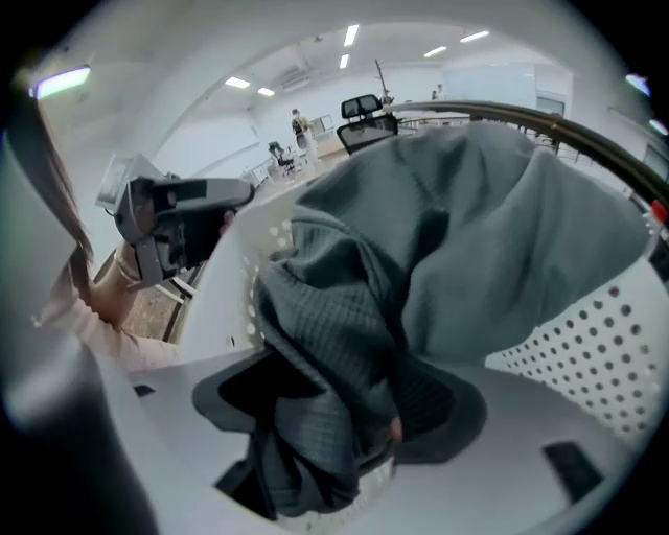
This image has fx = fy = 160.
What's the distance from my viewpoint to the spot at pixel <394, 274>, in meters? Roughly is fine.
0.11
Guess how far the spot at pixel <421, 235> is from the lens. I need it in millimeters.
119
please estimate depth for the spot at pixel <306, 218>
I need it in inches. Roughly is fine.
4
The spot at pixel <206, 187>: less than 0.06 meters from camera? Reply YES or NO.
NO
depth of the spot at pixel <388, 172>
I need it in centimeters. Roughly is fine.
11
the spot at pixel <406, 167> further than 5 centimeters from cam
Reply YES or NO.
YES
